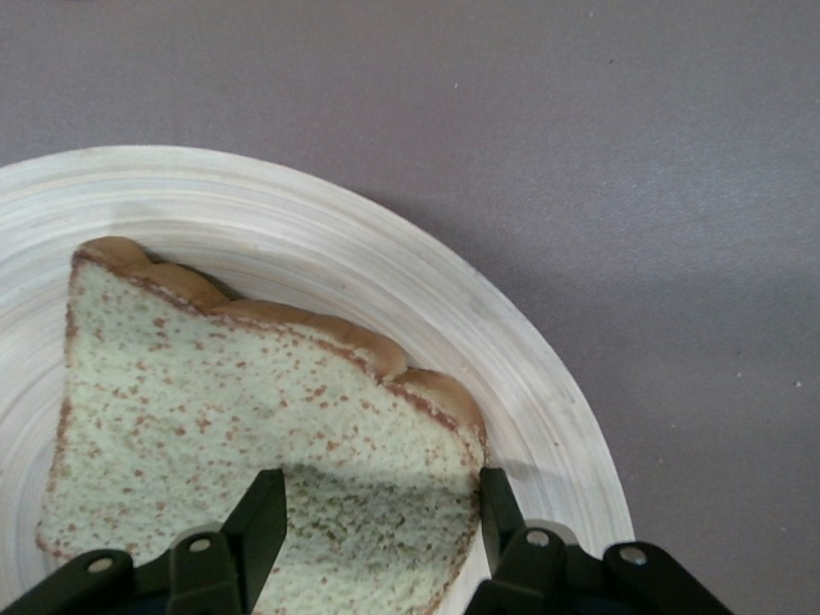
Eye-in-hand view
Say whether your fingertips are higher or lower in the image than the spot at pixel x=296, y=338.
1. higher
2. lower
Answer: 2. lower
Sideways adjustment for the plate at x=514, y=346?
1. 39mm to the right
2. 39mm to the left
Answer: 1. 39mm to the right
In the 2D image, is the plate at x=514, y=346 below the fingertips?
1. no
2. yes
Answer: 1. no
